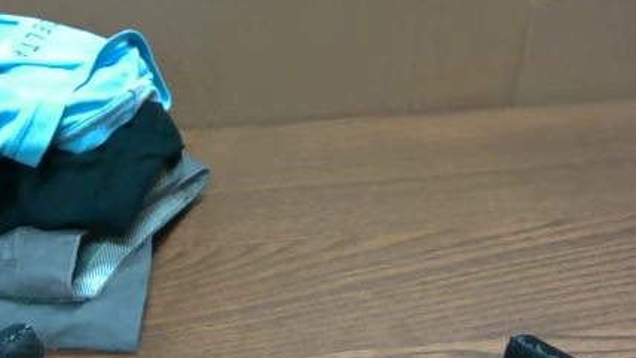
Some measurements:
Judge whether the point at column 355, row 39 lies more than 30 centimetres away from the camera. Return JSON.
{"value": true}
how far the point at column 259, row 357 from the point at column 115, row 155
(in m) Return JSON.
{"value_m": 0.173}
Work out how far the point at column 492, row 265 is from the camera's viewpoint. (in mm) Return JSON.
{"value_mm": 383}
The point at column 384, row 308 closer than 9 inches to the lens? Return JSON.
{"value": false}
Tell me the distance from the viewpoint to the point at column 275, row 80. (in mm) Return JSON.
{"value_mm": 600}
